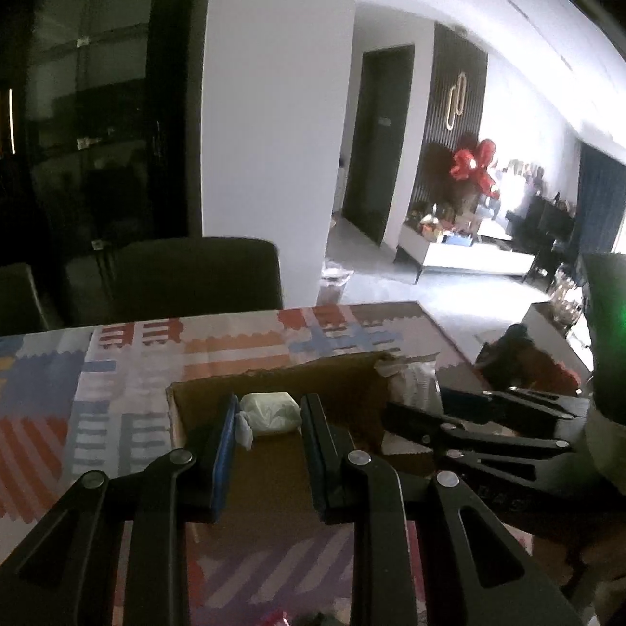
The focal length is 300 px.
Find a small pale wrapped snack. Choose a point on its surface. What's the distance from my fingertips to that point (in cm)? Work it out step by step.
Where the fingertips would meet: at (268, 404), depth ≈ 13.1 cm
Small pale wrapped snack: at (270, 414), depth ≈ 13.1 cm
Ahead = object depth - fingertip depth = 13.1 - 13.1 = 0.0 cm
Right of the fingertips ≈ 0.1 cm
Down from the fingertips ≈ 0.5 cm
Total distance = sqrt(ahead^2 + right^2 + down^2) = sqrt(0.0^2 + 0.1^2 + 0.5^2) = 0.5 cm
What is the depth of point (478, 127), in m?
1.651
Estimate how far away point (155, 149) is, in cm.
100.6
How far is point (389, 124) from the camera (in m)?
2.208
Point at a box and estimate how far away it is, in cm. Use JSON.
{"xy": [340, 381], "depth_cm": 31.3}
